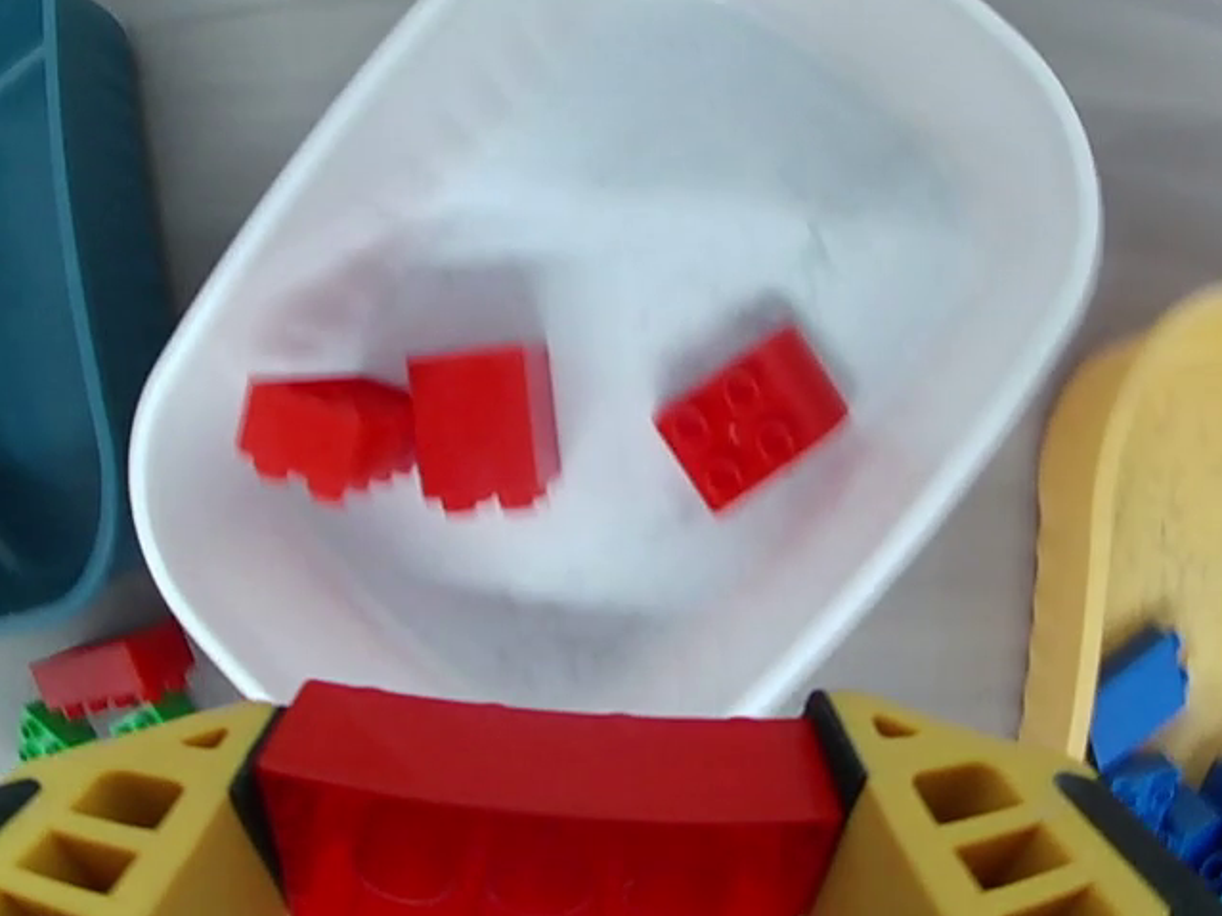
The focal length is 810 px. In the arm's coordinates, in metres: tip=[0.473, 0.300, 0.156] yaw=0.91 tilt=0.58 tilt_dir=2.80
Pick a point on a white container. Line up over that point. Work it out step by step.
White container: pixel (964, 48)
Spot straight below the gripper: (576, 748)
Offset right in the image ≈ 0.080 m
Offset up in the image ≈ 0.123 m
Image right, in the arm's axes = (cos(yaw), sin(yaw)) = (cos(0.91), sin(0.91)) = (0.614, 0.790)
Image up, in the arm's axes = (-sin(yaw), cos(yaw)) = (-0.790, 0.614)
Move = offset right · image right + offset up · image up = 0.080 · (0.614, 0.790) + 0.123 · (-0.790, 0.614) = (-0.048, 0.139) m
Goal = tip + move = (0.473, 0.300) + (-0.048, 0.139) = (0.425, 0.439) m
Length of the move = √((-0.048)² + 0.139²) = 0.147 m
Lined up before moving (within 0.02 m)? 0.147 ≥ 0.02, so no
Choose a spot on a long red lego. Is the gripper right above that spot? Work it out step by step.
Long red lego: pixel (544, 771)
Spot straight below the gripper: (576, 748)
Offset right in the image ≈ 0.001 m
Offset up in the image ≈ 0.006 m, after correcting for the viewing angle (in raw pixels, the point is below the landing spot)
Image right, in the arm's axes = (cos(yaw), sin(yaw)) = (cos(0.91), sin(0.91)) = (0.614, 0.790)
Image up, in the arm's axes = (-sin(yaw), cos(yaw)) = (-0.790, 0.614)
Move = offset right · image right + offset up · image up = 0.001 · (0.614, 0.790) + 0.006 · (-0.790, 0.614) = (-0.004, 0.004) m
Goal = tip + move = (0.473, 0.300) + (-0.004, 0.004) = (0.469, 0.304) m
Length of the move = √((-0.004)² + 0.004²) = 0.006 m
Lined up (within 0.02 m)? 0.006 < 0.02, so yes
